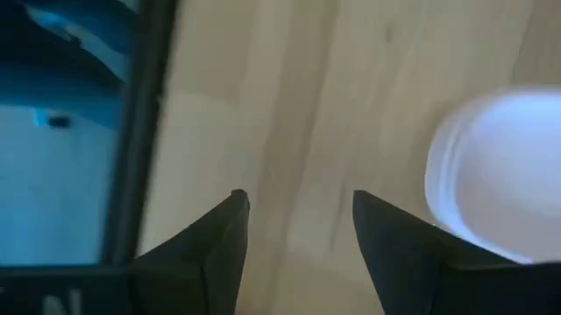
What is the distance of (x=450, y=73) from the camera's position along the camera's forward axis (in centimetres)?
15.5

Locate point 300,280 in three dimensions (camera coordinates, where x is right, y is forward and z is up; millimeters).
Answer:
(13, 181, -78)

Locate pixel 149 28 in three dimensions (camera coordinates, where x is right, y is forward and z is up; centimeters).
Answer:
(-8.4, 18.4, 8.3)

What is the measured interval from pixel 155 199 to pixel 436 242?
178 mm

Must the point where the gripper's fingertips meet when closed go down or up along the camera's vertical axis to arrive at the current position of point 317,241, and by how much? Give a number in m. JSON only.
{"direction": "down", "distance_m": 0.034}

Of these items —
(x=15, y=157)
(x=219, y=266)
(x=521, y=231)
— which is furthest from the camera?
(x=15, y=157)

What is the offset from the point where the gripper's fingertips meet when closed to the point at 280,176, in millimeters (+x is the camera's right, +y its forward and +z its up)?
(-10, 68, 7)

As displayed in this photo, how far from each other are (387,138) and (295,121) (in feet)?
0.177

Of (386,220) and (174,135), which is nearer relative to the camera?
(386,220)

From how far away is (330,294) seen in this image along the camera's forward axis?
7.02 inches

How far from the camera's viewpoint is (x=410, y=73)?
15.9cm

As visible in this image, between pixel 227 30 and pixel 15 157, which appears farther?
pixel 15 157

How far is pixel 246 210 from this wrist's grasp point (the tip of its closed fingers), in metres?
0.028

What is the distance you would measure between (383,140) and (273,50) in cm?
8.4

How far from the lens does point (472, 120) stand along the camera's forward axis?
0.155 m

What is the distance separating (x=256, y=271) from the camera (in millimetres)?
187

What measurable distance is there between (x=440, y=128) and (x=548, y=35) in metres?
0.068

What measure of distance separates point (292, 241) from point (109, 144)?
3.015ft

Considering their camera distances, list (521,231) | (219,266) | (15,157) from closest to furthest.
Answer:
(219,266)
(521,231)
(15,157)

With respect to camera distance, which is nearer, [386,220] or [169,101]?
[386,220]

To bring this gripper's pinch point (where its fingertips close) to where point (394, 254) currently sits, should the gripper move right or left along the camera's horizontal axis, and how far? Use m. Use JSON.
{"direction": "right", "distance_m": 0.021}

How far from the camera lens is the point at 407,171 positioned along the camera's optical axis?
0.535 ft

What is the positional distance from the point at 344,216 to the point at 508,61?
12.1 cm

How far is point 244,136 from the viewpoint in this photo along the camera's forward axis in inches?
7.06

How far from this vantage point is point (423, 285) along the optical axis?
6.5 cm

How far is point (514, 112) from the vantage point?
150 millimetres

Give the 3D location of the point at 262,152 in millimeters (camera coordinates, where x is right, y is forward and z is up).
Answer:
(-11, 178, 3)
